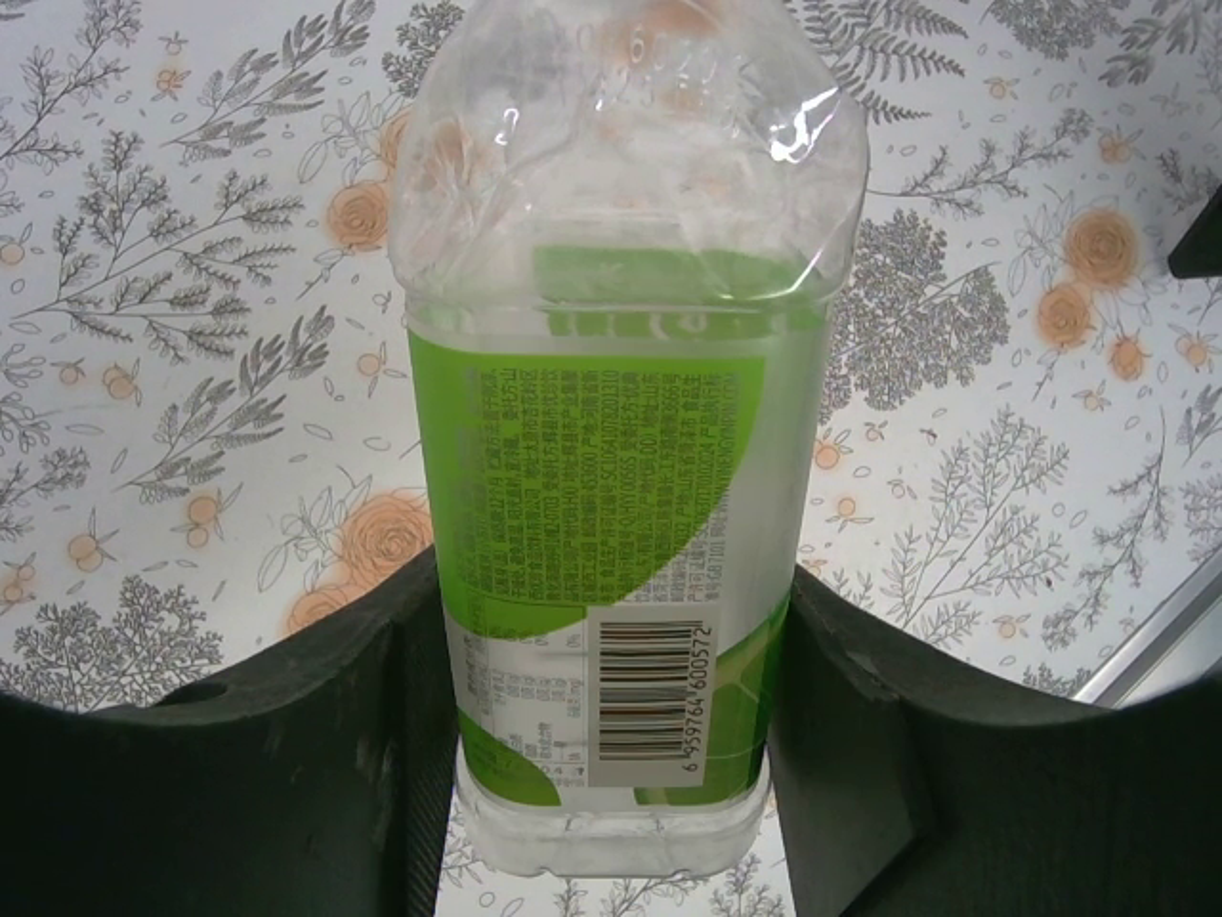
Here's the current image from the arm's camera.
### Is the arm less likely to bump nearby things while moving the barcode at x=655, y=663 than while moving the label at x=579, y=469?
Yes.

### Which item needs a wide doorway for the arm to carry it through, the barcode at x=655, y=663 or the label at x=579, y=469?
The label.

